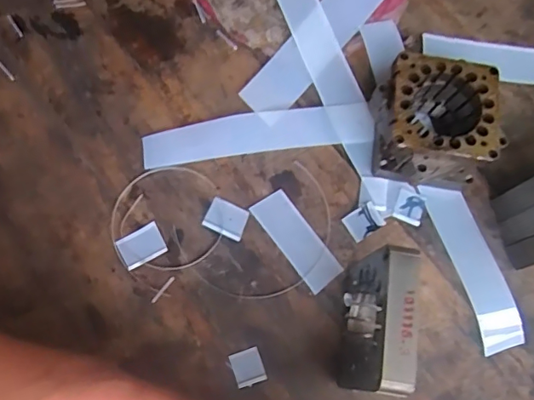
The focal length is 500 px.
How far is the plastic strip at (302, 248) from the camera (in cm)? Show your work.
Opposite edges: (263, 199), (329, 284)
Physical size ≈ 7.1 cm
Size in the image = √((329 - 263)² + (284 - 199)²) = 108 px
Depth = focal length × physical size / size in the image = 500 × 7.1 / 108 = 32.9 cm
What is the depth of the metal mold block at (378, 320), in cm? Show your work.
Opposite edges: (387, 245), (374, 392)
Physical size ≈ 8.1 cm
Size in the image = √((387 - 374)² + (392 - 245)²) = 148 px
Depth = focal length × physical size / size in the image = 500 × 8.1 / 148 = 27.4 cm
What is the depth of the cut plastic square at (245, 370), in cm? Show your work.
Opposite edges: (240, 351), (253, 386)
Physical size ≈ 2.3 cm
Size in the image = √((253 - 240)² + (386 - 351)²) = 37 px
Depth = focal length × physical size / size in the image = 500 × 2.3 / 37 = 31.1 cm
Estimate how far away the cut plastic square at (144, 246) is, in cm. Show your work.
Opposite edges: (119, 258), (162, 235)
Physical size ≈ 3.1 cm
Size in the image = √((162 - 119)² + (258 - 235)²) = 49 px
Depth = focal length × physical size / size in the image = 500 × 3.1 / 49 = 31.6 cm
